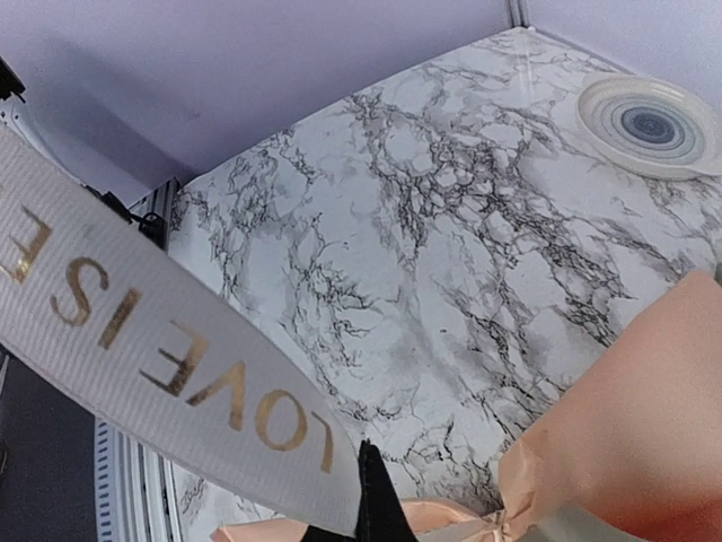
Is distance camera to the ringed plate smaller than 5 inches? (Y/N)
N
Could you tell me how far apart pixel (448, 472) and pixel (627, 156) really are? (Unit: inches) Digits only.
12.8
